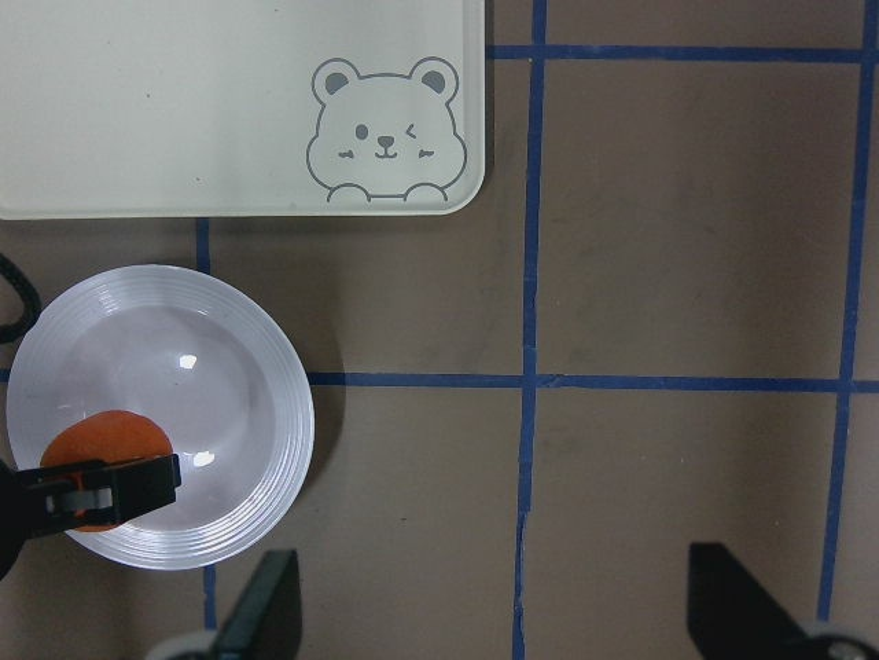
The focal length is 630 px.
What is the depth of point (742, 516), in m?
0.493
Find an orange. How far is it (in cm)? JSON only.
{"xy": [114, 436], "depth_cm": 39.8}
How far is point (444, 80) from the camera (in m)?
0.456
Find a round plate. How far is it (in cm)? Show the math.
Location: (166, 344)
Edges: (69, 291), (256, 540)
Size in the image = sqrt((256 - 69)^2 + (540 - 291)^2) = 311 px
Physical size ≈ 22.4 cm
Depth = focal length * physical size / size in the image = 630 * 22.4 / 311 = 45.4 cm
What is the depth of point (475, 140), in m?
0.460
